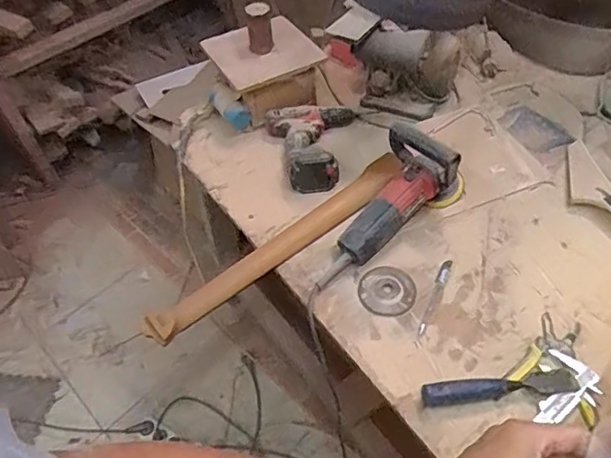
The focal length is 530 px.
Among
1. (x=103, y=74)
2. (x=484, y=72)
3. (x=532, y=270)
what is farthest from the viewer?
(x=103, y=74)

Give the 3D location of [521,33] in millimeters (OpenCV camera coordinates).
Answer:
(488, -441, 1157)

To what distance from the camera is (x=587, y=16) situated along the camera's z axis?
109.2 centimetres

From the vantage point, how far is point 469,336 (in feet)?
2.56

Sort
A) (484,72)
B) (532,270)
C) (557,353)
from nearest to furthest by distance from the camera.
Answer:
(557,353) → (532,270) → (484,72)

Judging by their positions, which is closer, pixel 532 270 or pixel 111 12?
pixel 532 270

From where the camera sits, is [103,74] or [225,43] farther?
[103,74]

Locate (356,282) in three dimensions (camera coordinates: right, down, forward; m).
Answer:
(0.082, 0.085, 0.841)

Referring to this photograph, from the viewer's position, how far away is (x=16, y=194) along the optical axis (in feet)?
6.65

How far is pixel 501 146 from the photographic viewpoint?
1.01 m

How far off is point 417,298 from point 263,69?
1.759ft

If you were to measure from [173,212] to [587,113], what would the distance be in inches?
56.45

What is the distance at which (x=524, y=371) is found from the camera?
0.73 meters

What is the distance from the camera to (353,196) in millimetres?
946

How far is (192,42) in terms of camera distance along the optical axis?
214.3cm

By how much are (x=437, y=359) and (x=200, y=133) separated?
25.70 inches

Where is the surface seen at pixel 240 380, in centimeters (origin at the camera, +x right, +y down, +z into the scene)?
(-18.1, 42.0, 150.9)

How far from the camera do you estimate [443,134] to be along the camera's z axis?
3.432 feet

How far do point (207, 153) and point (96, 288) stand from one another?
86.1 centimetres

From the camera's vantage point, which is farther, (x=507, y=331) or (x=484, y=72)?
(x=484, y=72)

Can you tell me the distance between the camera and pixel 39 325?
1.66 metres

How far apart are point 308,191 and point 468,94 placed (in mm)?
441

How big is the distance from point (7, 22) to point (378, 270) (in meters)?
1.40
